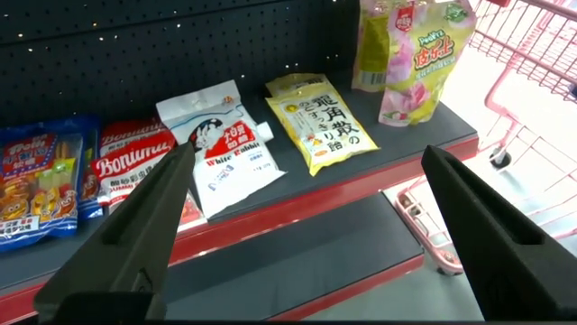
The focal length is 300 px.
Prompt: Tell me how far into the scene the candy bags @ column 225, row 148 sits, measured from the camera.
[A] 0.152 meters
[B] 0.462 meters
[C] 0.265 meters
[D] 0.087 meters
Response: [B] 0.462 meters

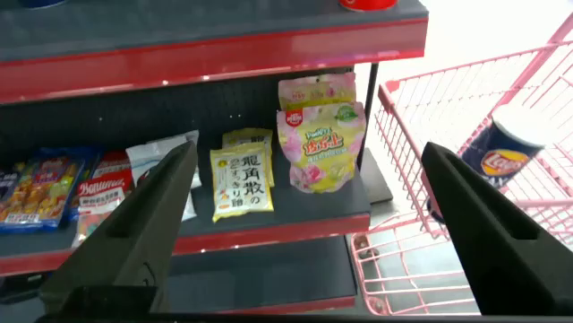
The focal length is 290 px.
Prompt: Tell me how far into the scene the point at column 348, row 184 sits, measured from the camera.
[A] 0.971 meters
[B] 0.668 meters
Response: [B] 0.668 meters

